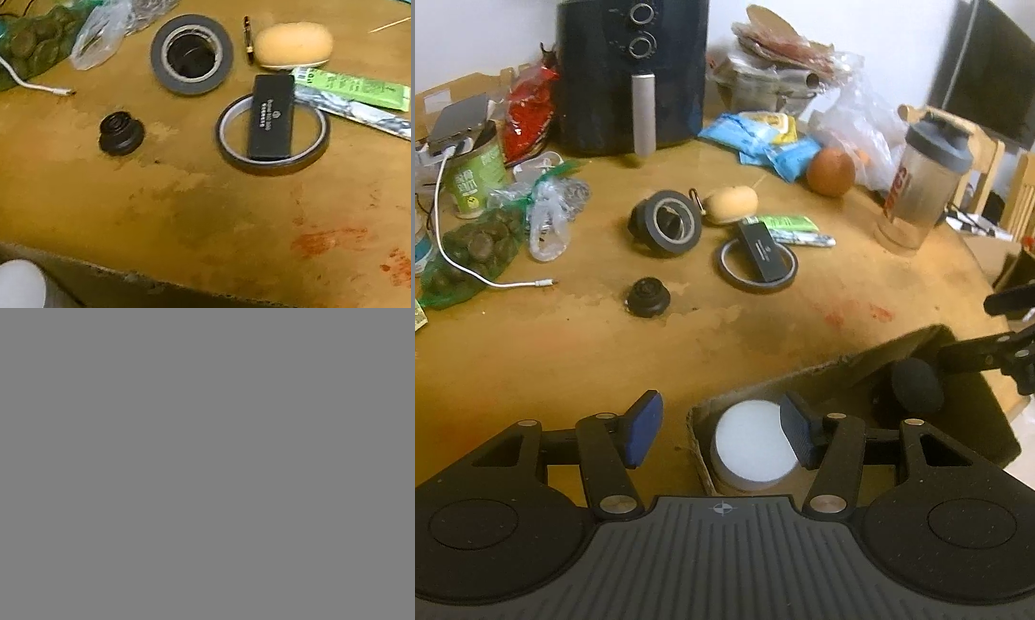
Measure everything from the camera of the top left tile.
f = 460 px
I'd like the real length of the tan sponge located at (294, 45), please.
2.7in
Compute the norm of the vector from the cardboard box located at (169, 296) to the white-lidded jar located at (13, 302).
3.6in
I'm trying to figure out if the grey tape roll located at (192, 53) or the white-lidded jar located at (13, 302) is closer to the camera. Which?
The white-lidded jar
